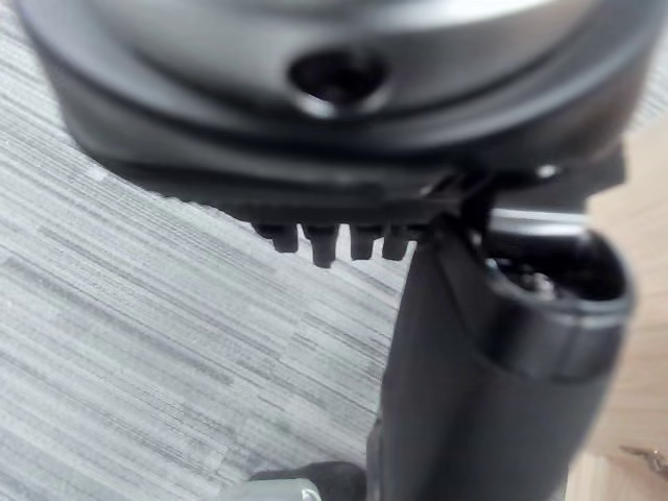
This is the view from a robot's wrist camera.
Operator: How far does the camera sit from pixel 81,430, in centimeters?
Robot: Somewhere near 42.5 cm.
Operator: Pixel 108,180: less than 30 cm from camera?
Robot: Nope
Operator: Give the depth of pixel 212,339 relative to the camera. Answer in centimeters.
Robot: Roughly 50.1 cm.
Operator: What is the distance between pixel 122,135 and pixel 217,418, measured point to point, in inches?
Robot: It comes to 20.3 in.
